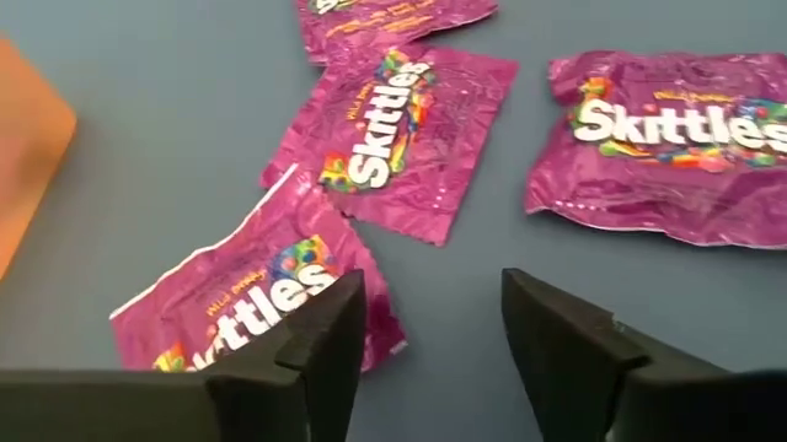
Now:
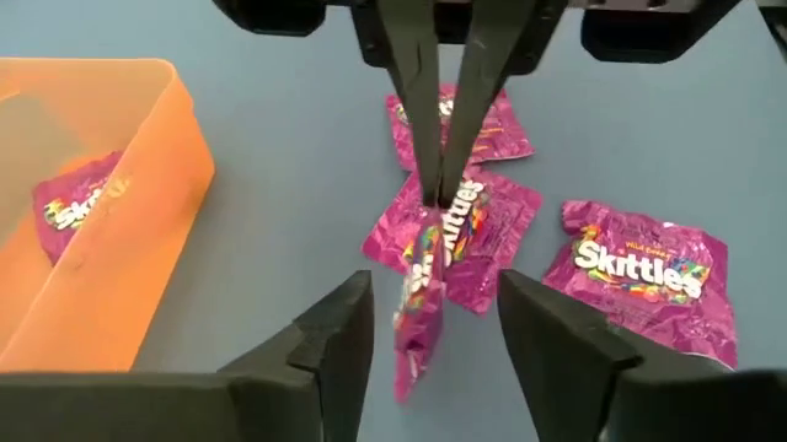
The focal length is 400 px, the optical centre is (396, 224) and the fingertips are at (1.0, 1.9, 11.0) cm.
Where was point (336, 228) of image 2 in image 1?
[227, 163]
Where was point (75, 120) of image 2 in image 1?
out of view
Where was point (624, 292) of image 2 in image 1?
[664, 166]
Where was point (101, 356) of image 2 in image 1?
out of view
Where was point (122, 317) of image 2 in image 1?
out of view
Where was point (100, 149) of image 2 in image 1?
out of view
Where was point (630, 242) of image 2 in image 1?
[661, 91]
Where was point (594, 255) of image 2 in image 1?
[606, 120]
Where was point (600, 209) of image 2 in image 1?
[606, 55]
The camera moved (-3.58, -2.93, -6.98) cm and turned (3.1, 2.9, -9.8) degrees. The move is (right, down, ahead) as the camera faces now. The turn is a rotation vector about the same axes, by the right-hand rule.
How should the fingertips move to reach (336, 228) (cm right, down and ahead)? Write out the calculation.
Same point in image 1: (227, 163)
Lens distortion: small
Without the rotation = (227, 163) rotated by (-3.1, -2.9, 9.8) degrees = (216, 154)
Parallax in x = 216 - 336 = -120 px
Pixels from centre = 216 - 396 = -180 px
Depth = (focal length * move right - pixels from centre * move ahead) / parallax = (400 * (-3.58) - (-180) * (-6.98)) / (-120) = (-1432 - 1256.4) / (-120) = -2688.4 / (-120) = 22.4 cm
Right of the camera = (x - centre x) * depth / focal length = (336 - 396) * 22.4 / 400 = -3.4 cm
Down from the camera = (y - centre y) * depth / focal length = (228 - 224) * 22.4 / 400 = 0.2 cm
From the fingertips = (right, down, depth) - fingertips = (-3.4, 0.2, 22.4) - (1.0, 1.9, 11.0) = (-4.4, -1.7, 11.4) cm
Between the fingers? no
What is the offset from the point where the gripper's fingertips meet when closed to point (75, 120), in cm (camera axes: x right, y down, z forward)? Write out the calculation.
Same point in image 1: out of view, so can't triangulate
Depth: about 23.8 cm
Right of the camera: about -19.4 cm
Down from the camera: about -6.3 cm
From the fingertips = (right, down, depth) - fingertips = (-19.4, -6.3, 23.8) - (1.0, 1.9, 11.0) = (-20.4, -8.2, 12.8) cm
Between the fingers? no
